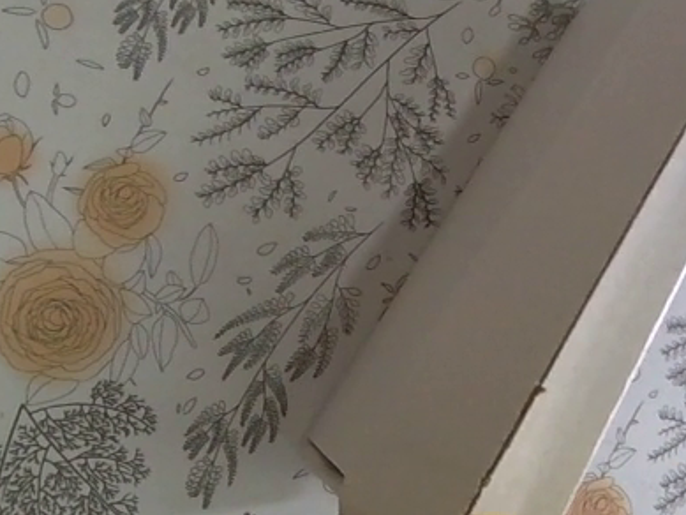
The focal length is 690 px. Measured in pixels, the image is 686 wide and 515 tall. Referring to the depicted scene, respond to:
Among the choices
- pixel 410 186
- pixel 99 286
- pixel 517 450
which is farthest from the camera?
pixel 410 186

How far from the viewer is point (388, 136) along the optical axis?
9.88 inches

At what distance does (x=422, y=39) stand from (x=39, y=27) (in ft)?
0.427

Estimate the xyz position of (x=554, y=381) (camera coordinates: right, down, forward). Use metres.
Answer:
(0.030, 0.018, 0.095)

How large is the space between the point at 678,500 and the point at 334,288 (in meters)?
0.155

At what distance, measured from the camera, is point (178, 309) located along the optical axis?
23.0 centimetres

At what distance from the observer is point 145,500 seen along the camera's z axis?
0.720 ft

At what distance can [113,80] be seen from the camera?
9.41 inches

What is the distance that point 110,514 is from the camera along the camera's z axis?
0.713 ft

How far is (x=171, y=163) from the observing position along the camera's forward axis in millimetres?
238

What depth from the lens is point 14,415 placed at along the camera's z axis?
0.218 meters

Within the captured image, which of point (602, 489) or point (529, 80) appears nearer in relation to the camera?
point (602, 489)

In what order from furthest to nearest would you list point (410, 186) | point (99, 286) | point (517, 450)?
point (410, 186) → point (99, 286) → point (517, 450)

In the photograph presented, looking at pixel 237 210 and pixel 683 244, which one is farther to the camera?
pixel 237 210

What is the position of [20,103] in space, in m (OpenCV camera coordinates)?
(-0.103, -0.049, 0.233)

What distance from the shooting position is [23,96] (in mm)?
234

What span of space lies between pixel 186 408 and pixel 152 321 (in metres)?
0.030

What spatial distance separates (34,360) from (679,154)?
0.195 m

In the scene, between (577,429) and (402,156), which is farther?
(402,156)

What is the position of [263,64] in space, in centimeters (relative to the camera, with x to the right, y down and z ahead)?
(-2.7, -6.7, 24.8)

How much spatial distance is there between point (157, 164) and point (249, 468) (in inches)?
4.13

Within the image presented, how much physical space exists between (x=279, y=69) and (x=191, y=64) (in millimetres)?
30

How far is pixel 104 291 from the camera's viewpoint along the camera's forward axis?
22.8 centimetres
